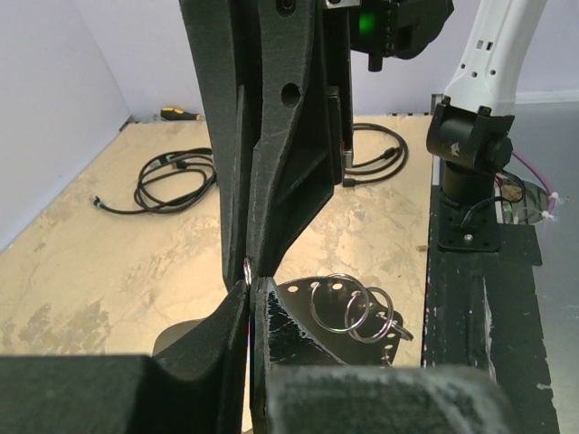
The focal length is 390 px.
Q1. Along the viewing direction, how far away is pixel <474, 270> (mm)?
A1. 462 mm

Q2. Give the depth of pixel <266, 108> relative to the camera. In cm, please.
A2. 15.2 cm

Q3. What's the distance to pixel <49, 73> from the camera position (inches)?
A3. 30.4 in

